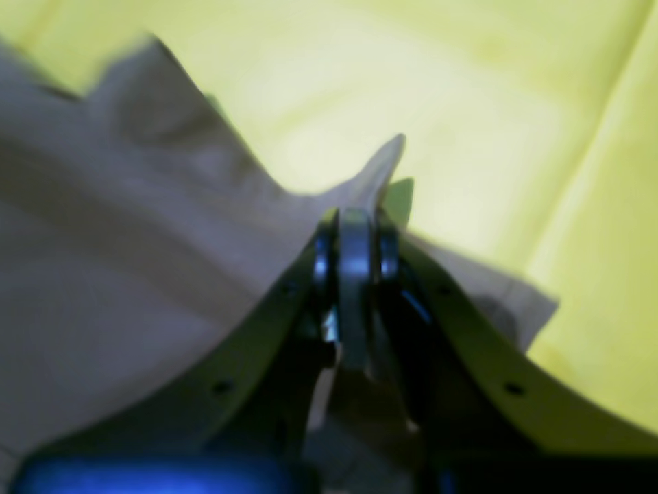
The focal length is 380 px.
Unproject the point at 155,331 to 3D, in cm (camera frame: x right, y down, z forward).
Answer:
(-6.7, 3.3, 15.4)

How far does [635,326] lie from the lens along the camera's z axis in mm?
153

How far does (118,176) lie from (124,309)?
5.3 centimetres

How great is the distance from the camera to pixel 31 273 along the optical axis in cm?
16.2

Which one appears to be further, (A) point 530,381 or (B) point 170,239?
(B) point 170,239

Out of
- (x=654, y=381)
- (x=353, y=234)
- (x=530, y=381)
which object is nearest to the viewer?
(x=530, y=381)

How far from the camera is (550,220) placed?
159mm

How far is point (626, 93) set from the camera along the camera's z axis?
16.4cm

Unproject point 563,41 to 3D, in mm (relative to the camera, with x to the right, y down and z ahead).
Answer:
(111, -97, 168)

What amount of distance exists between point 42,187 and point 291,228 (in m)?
0.101

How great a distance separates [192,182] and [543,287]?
6.09 inches

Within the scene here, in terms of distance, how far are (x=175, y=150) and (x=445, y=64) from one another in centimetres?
12.5

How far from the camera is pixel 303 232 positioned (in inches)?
5.88

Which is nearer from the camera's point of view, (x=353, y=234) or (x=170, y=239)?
(x=353, y=234)

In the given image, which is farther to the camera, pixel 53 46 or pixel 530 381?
pixel 53 46

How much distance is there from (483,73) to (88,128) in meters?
0.172

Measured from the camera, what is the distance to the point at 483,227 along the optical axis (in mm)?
160

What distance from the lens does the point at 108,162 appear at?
15.9 cm

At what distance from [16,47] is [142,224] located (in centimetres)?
10.7

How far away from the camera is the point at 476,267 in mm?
158

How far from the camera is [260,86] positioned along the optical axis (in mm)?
172

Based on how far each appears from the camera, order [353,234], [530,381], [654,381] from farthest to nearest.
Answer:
[654,381] > [353,234] > [530,381]

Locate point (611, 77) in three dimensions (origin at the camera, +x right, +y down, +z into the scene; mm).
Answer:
(134, -80, 165)
